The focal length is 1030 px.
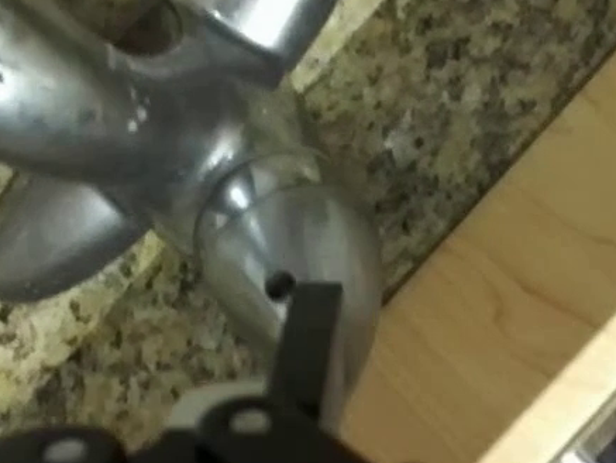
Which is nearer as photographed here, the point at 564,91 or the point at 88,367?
the point at 564,91

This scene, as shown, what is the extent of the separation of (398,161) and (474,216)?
34 mm

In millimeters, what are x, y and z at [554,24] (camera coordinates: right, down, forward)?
(74, -62, 301)

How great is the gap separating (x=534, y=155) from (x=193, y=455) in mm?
198

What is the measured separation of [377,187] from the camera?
32.2 cm

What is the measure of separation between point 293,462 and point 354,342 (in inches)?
4.96

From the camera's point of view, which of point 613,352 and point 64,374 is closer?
point 613,352

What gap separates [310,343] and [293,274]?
10.6 cm

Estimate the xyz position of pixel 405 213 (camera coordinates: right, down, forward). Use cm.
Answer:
(3.0, -0.5, 31.2)

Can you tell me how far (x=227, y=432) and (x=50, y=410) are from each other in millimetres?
274

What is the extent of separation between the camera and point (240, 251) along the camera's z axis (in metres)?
0.250

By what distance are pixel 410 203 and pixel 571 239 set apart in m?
0.054

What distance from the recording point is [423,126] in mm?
317

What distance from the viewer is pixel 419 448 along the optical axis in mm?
290

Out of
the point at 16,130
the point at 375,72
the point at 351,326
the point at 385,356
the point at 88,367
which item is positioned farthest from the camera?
the point at 88,367

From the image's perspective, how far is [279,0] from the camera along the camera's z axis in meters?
0.294

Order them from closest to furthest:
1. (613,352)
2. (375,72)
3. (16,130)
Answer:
1. (16,130)
2. (613,352)
3. (375,72)

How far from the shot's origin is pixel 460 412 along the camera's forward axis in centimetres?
28.5

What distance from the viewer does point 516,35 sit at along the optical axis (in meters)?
0.308

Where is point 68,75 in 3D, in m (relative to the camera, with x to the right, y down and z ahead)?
(-0.044, -0.029, 0.199)

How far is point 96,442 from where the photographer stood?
0.375ft

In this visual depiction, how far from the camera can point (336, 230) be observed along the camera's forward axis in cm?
24.9

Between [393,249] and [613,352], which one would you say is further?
[393,249]
